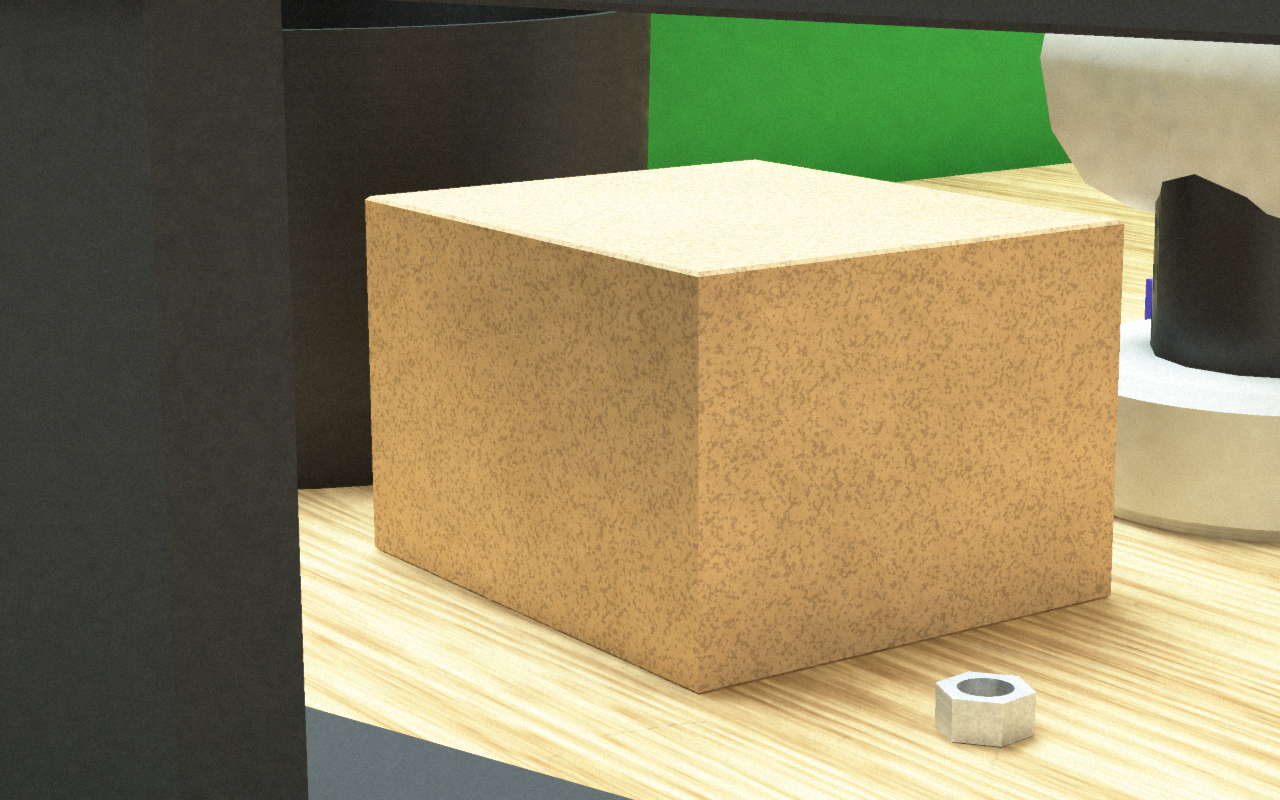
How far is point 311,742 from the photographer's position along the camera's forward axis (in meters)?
0.438

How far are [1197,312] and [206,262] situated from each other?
325 mm

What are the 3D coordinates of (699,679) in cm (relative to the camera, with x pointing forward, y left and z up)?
(49.0, -1.1, -5.3)

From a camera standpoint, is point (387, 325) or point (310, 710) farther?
point (387, 325)

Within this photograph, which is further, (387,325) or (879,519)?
(387,325)

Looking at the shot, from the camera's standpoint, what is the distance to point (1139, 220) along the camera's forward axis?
3.551ft

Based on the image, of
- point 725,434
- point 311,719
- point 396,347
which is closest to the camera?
point 311,719

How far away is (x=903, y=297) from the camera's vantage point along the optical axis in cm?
50.3

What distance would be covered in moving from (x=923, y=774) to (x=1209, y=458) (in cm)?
17.2

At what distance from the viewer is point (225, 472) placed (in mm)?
359

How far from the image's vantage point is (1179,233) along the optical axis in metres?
0.616

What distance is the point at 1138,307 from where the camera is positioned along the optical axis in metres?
0.886

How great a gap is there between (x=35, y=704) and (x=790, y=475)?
169mm

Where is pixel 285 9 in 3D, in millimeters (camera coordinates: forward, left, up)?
(811, 112, 123)

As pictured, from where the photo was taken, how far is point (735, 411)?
1.587ft

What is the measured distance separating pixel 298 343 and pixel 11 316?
27.3 cm

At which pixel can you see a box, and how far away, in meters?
(745, 409), 0.485 meters

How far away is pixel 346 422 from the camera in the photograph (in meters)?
0.645
